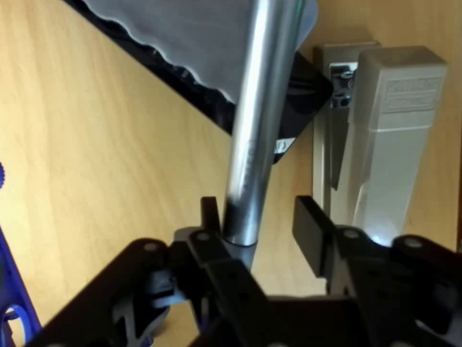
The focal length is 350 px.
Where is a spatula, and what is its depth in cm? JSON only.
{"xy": [257, 140], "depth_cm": 14.2}
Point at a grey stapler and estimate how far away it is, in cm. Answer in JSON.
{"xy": [394, 140], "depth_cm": 16.5}
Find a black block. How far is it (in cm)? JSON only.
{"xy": [182, 38], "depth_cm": 15.6}
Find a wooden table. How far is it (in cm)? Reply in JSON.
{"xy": [100, 159], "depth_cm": 20.7}
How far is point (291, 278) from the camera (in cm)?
23.6
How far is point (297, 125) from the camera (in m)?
0.179
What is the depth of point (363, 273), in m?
0.097
